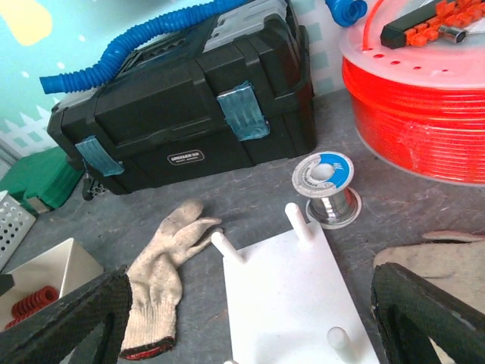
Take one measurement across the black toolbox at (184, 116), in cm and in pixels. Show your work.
True span ~ 21.8 cm
Edge pixels: (168, 38), (197, 177)
Apparent span = sqrt((197 - 168)**2 + (177 - 38)**2) = 142 px
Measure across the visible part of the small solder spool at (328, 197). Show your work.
True span ~ 8.5 cm
Edge pixels: (318, 153), (335, 228)
Apparent span = sqrt((335 - 318)**2 + (228 - 153)**2) = 77 px
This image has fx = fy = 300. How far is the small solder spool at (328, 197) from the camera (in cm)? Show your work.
Distance = focal length * true span / apparent span = 300 * 8.5 / 77 = 33.1 cm
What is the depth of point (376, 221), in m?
0.315
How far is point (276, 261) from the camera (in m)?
0.314
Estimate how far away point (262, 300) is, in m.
0.292
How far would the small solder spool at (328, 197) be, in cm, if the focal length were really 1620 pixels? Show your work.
Distance = focal length * true span / apparent span = 1620 * 8.5 / 77 = 178.8 cm
